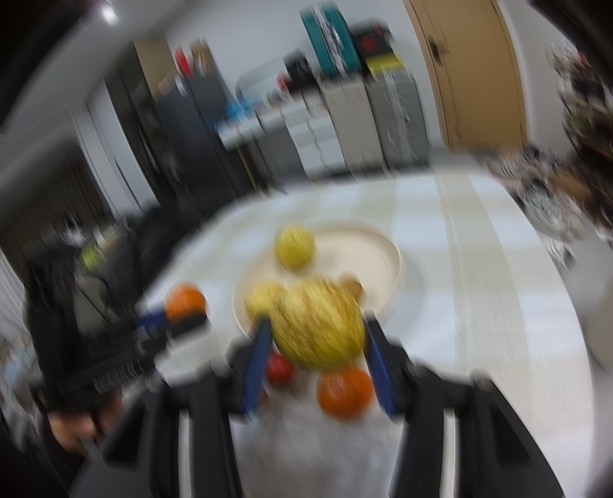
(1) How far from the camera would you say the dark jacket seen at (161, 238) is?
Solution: 73.3 cm
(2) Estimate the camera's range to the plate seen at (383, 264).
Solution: 27.9 cm
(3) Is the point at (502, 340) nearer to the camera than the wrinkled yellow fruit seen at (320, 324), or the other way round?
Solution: the wrinkled yellow fruit seen at (320, 324)
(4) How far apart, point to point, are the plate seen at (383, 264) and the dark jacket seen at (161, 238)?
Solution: 80.9 cm
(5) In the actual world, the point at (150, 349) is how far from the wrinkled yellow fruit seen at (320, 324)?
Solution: 11.8 cm
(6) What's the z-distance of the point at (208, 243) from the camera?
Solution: 53.4 cm
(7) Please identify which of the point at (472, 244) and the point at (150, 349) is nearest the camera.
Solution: the point at (150, 349)
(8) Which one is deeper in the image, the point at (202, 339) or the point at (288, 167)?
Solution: the point at (288, 167)
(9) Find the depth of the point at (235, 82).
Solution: 175.8 cm
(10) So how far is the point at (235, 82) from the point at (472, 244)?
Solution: 259.0 cm
